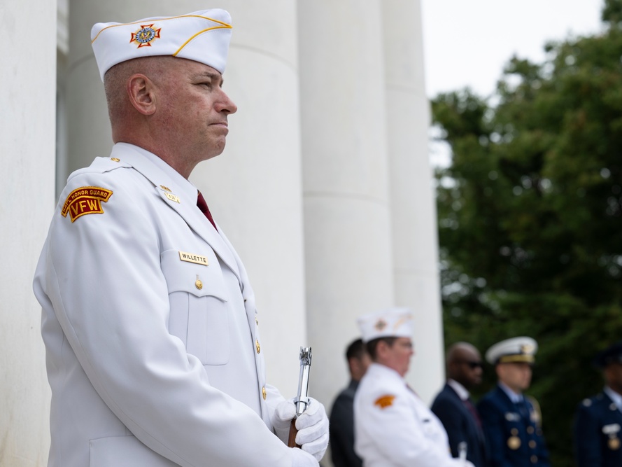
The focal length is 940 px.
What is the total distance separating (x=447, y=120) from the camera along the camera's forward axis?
2468cm

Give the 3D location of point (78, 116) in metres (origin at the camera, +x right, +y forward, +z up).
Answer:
(-1.25, 5.05, 0.63)

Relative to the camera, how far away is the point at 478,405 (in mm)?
8942

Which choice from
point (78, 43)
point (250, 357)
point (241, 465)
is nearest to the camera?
point (241, 465)

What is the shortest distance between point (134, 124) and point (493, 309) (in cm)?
2088

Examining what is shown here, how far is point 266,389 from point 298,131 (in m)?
2.75

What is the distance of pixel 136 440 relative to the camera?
7.77 ft

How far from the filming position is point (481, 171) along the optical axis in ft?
74.5

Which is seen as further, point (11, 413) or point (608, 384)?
point (608, 384)

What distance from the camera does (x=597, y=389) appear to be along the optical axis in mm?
19086

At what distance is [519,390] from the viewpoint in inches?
359

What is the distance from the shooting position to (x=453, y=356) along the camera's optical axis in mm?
8664

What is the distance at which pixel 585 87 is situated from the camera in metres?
18.9

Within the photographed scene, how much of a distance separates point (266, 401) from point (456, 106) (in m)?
23.1

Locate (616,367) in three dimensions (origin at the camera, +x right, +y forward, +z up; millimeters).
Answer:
(3144, 9626, -1377)

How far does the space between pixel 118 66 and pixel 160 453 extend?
3.89ft

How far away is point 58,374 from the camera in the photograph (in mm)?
2491

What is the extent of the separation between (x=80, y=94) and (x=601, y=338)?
15463 mm

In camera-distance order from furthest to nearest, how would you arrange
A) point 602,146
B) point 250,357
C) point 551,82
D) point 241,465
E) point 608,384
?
1. point 551,82
2. point 602,146
3. point 608,384
4. point 250,357
5. point 241,465

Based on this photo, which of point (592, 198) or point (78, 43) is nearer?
point (78, 43)

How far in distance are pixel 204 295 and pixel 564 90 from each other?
60.2 feet

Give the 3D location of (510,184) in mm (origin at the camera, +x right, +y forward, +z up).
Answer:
(4864, 22817, 1195)

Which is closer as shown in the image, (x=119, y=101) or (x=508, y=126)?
(x=119, y=101)
